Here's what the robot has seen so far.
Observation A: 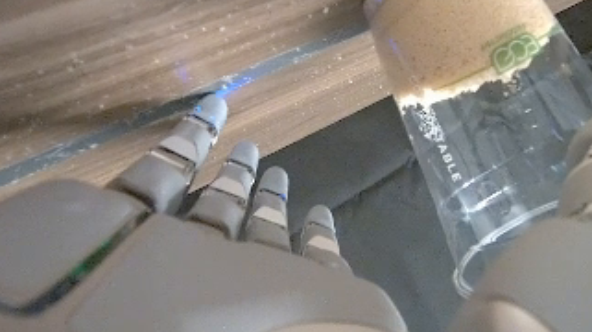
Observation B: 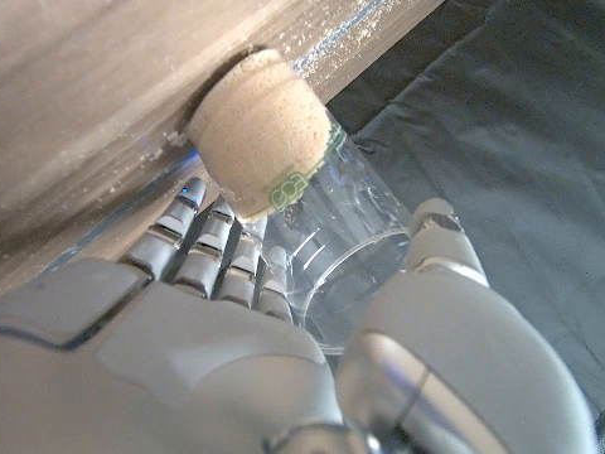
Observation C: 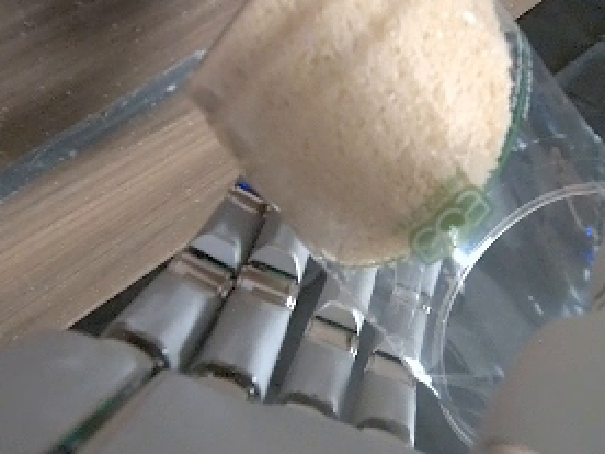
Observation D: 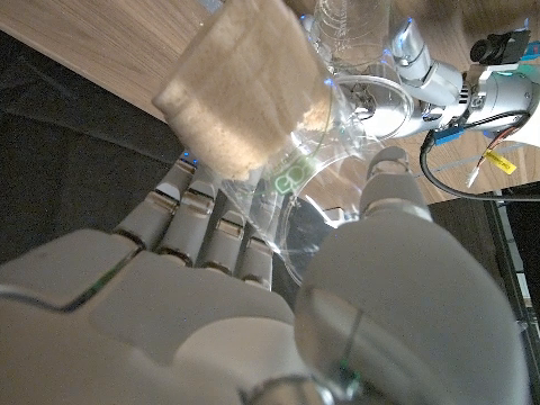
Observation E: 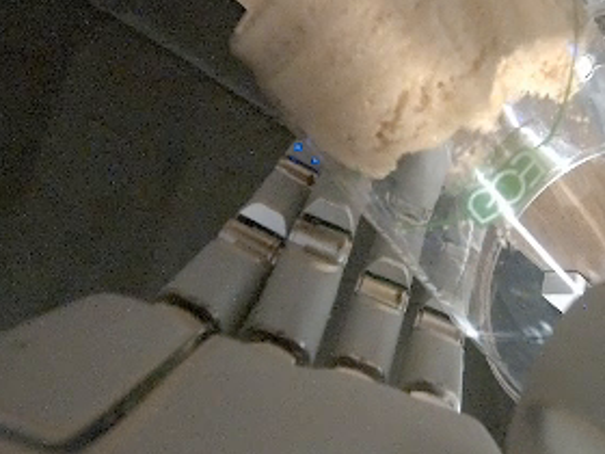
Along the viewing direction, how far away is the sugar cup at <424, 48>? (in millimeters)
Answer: 91
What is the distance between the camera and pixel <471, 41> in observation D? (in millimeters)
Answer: 400
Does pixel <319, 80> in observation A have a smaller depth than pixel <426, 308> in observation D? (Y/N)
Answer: N
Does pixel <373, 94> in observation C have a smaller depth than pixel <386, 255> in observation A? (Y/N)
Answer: Y
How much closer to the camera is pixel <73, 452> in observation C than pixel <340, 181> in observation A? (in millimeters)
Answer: 425
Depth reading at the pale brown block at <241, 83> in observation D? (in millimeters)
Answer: 89
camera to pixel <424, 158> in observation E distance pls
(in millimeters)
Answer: 101
